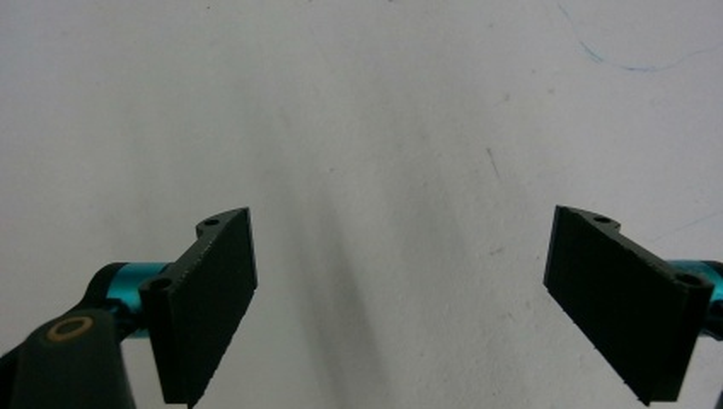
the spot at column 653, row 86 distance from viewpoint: 17.5 cm
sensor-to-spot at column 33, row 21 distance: 16.7 cm
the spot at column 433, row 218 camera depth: 16.2 cm
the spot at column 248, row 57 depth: 16.9 cm
